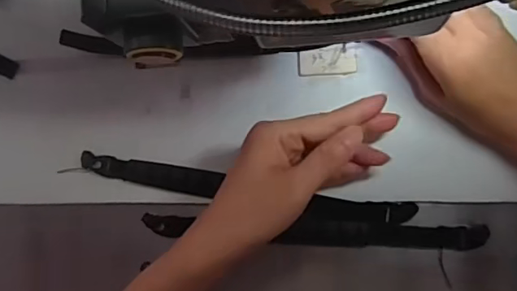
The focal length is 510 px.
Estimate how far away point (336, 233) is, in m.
0.349
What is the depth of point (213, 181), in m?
0.355
